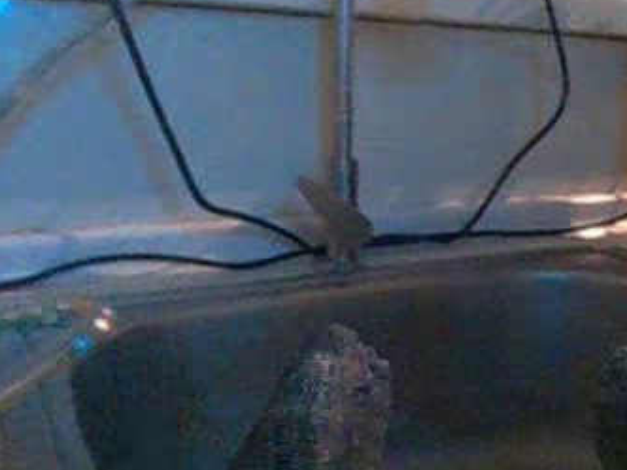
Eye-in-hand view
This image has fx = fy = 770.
the spot at <72, 102> distance to camera ... 56 cm
the spot at <610, 142> distance to camera ... 74 cm
the spot at <276, 265> distance to camera ... 61 cm
the spot at <208, 4> distance to camera ... 56 cm
the spot at <601, 410> distance to camera ... 9 cm
the spot at <327, 134> distance to camera ... 62 cm
